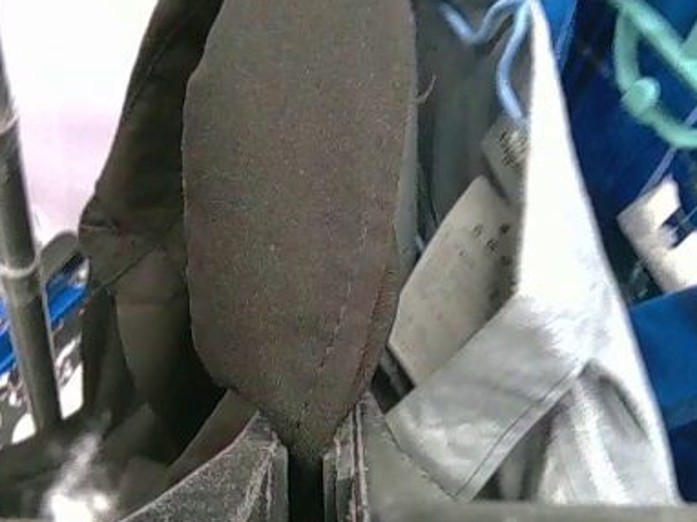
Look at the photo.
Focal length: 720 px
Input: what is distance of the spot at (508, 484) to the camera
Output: ~24.5 centimeters
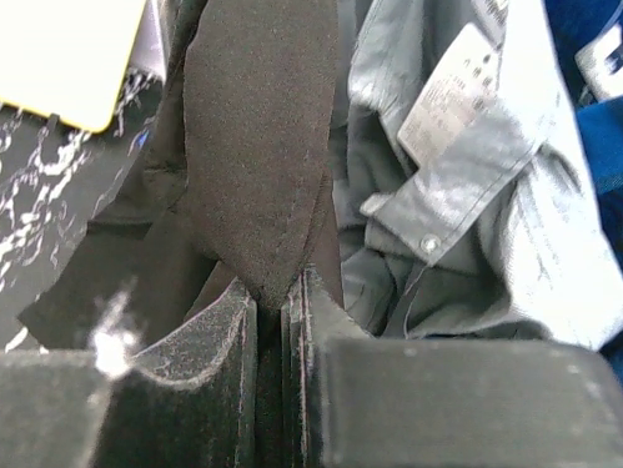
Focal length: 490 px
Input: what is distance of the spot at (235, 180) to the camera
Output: ~10.7 centimeters
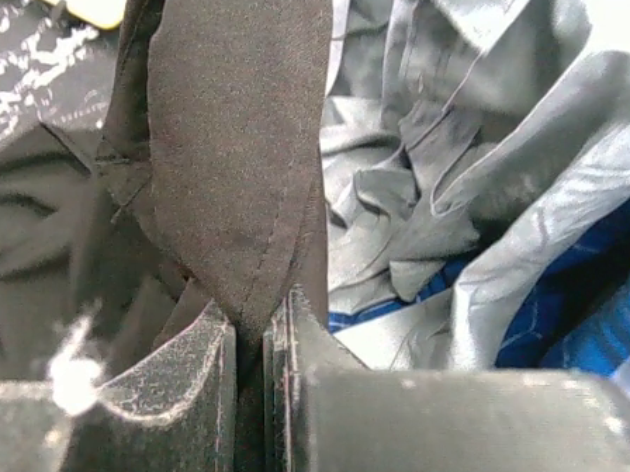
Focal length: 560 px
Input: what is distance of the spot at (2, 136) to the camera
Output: ~57.3 centimeters
